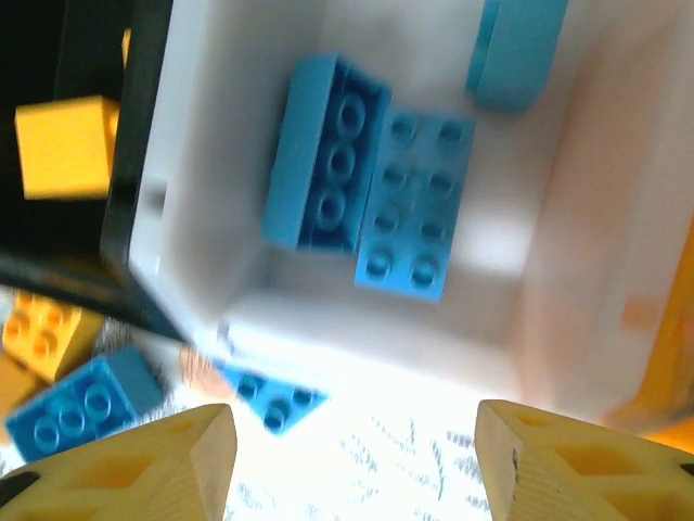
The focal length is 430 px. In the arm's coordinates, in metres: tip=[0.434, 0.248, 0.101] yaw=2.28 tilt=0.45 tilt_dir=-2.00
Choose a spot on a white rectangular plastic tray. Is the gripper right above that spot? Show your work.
White rectangular plastic tray: pixel (358, 320)
Spot straight below the gripper: (378, 370)
Error right in the picture: about -0.011 m
Error up in the picture: about 0.011 m
Picture right, in the arm's axes = (cos(yaw), sin(yaw)) = (cos(2.28), sin(2.28)) = (-0.651, 0.759)
Picture up, in the arm's axes = (-sin(yaw), cos(yaw)) = (-0.759, -0.651)
Move = error right * picture right + error up * picture up = -0.011 * (-0.651, 0.759) + 0.011 * (-0.759, -0.651) = (-0.001, -0.016) m
Goal = tip + move = (0.434, 0.248) + (-0.001, -0.016) = (0.433, 0.232) m
Distance to move = sqrt((-0.001)^2 + (-0.016)^2) = 0.016 m
Lined up (within 0.02 m)? 0.016 < 0.02, so yes
